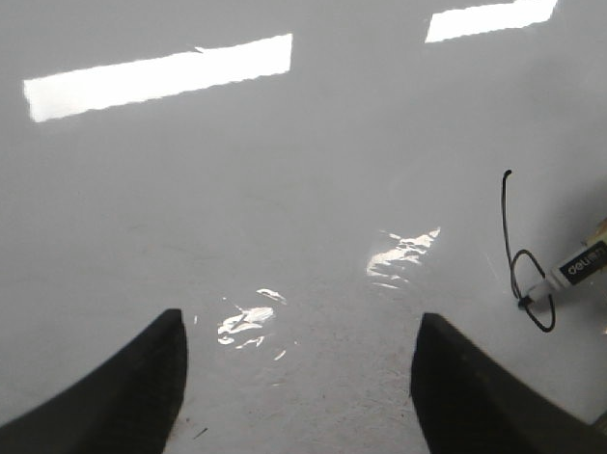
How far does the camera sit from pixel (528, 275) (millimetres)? approximately 307 millimetres
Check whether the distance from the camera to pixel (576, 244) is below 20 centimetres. nope
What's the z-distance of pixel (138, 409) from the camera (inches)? approximately 3.3 inches
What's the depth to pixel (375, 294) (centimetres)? approximately 26.0 centimetres
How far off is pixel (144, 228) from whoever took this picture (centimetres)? approximately 21.9 centimetres
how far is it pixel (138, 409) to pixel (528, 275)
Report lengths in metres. approximately 0.282 metres
